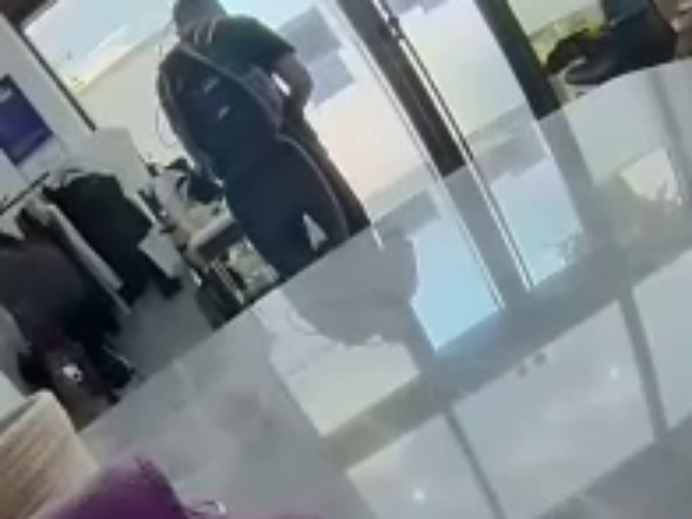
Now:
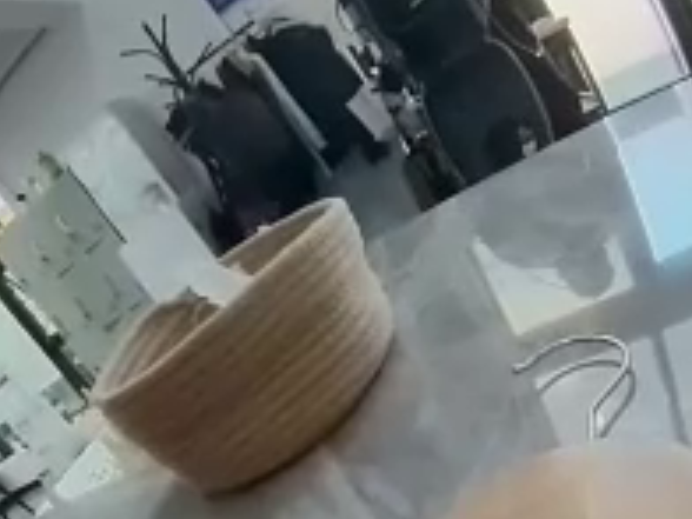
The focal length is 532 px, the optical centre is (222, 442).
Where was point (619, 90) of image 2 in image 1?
[380, 204]
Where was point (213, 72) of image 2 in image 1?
[11, 223]
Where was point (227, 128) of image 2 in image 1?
[26, 277]
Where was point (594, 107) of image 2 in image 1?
[364, 218]
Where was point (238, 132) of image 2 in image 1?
[37, 280]
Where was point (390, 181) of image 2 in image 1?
[185, 310]
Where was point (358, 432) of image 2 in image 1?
out of view
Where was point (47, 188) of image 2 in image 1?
out of view
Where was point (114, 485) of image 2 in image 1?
out of view
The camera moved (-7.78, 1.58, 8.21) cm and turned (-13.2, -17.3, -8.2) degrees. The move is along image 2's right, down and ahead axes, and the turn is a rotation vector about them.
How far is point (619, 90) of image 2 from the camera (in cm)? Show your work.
Same point in image 1: (380, 204)
Lens distortion: too large to triangulate
Depth by eye ≈ 227.4 cm
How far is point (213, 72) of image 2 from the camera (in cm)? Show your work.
Same point in image 1: (11, 223)
Lens distortion: too large to triangulate
Depth by eye ≈ 248.6 cm
